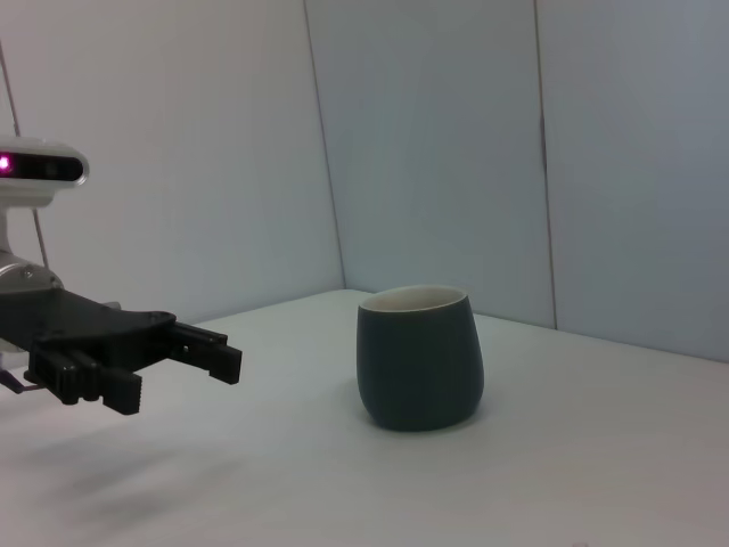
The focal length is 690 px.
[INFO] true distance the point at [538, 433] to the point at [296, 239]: 570 mm
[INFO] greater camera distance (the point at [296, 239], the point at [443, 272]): the point at [296, 239]
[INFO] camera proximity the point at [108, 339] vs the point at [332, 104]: the point at [108, 339]
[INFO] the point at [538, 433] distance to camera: 461 mm
